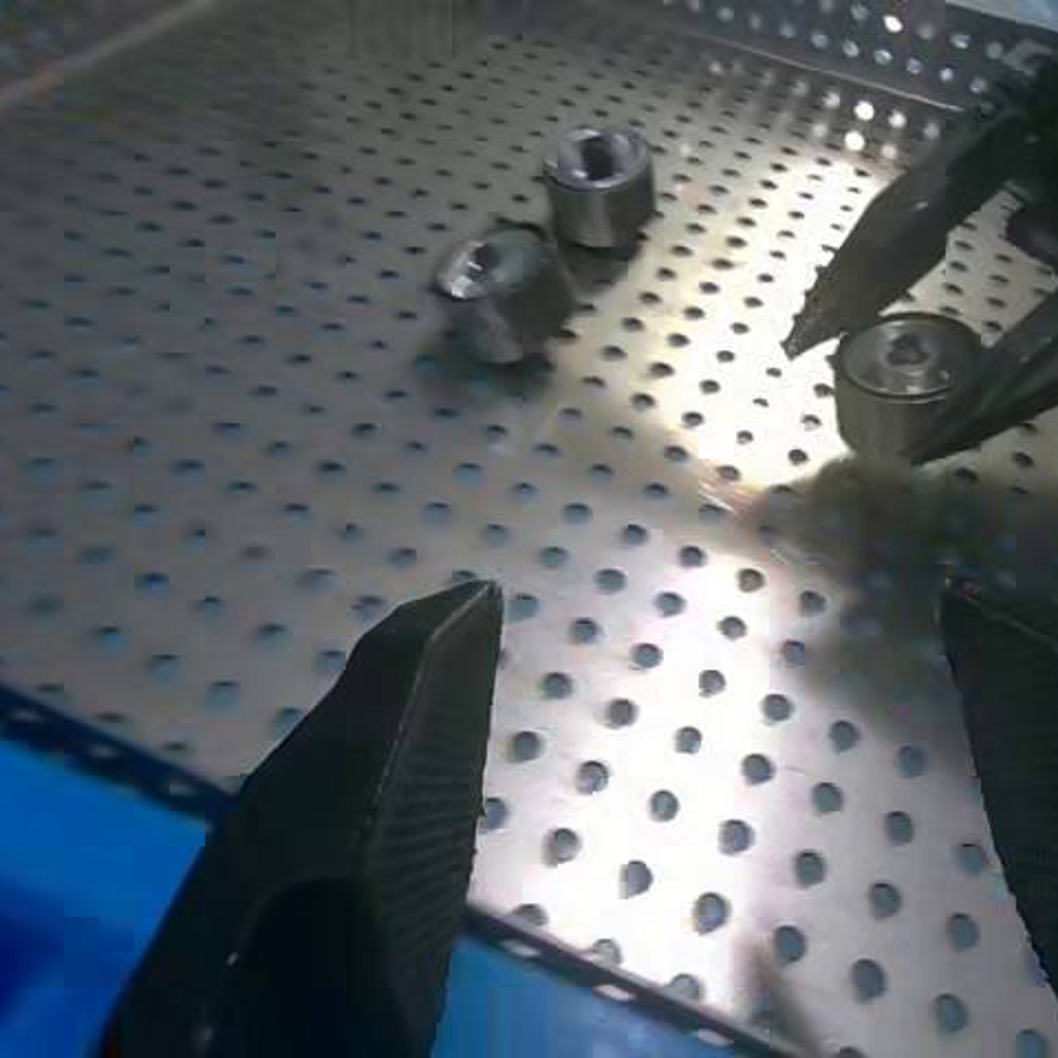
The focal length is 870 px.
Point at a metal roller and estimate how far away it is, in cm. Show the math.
Location: (600, 166)
Opposite edges: (599, 128), (599, 247)
Size in pixels = 247 - 128 = 119 px
True size ≈ 3.8 cm
Depth = focal length · true size / size in pixels = 870 · 3.8 / 119 = 27.8 cm
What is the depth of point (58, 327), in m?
0.238
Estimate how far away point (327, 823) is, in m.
0.062
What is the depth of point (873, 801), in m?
0.177
